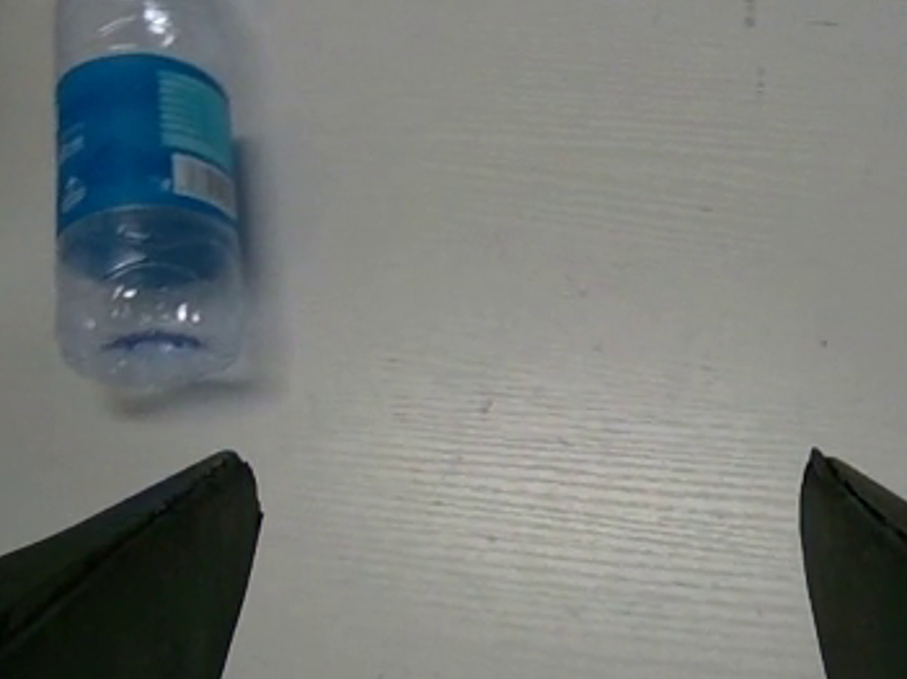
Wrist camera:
With respect to the picture, does the blue label head down or up to reach the bottle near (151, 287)?
down
gripper too close to the bottle. which way should it move sideways, left or right?
right
Would you say the blue label is to the right of my fingertips?
no
